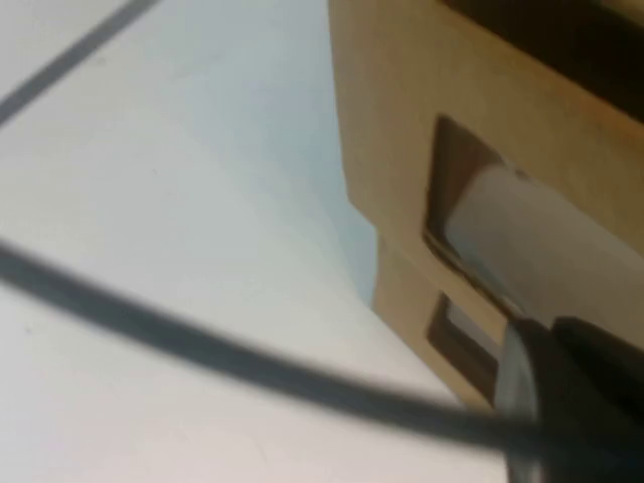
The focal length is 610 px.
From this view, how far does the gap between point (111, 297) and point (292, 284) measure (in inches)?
5.31

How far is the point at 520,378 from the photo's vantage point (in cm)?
10.3

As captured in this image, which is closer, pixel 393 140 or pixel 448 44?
pixel 448 44

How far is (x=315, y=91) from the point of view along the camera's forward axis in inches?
21.62

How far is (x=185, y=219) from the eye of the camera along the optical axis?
0.485m

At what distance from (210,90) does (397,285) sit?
0.301 m

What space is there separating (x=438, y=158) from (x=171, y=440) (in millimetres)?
271

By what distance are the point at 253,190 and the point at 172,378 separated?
0.541 ft

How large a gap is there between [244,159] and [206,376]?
19.2cm

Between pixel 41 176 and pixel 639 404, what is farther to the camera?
pixel 41 176

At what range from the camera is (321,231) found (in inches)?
18.37

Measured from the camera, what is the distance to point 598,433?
7.5 centimetres

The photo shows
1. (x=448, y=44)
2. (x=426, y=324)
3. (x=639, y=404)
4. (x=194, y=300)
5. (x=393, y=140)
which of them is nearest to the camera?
(x=639, y=404)

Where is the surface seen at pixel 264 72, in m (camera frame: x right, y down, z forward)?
(-0.046, -0.164, 0.569)

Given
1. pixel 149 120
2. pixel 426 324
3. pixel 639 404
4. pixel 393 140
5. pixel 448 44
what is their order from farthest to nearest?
1. pixel 149 120
2. pixel 426 324
3. pixel 393 140
4. pixel 448 44
5. pixel 639 404

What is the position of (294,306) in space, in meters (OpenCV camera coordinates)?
(-0.014, 0.042, 0.434)

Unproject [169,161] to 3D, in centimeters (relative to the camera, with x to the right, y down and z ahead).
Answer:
(-12.3, -7.4, 52.1)

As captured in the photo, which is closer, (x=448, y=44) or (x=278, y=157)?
(x=448, y=44)

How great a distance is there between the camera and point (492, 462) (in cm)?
36.6

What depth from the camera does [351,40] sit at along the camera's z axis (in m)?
0.207

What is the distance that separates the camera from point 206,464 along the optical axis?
1.248 ft

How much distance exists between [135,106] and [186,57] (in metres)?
0.073

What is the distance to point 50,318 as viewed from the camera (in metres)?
0.447
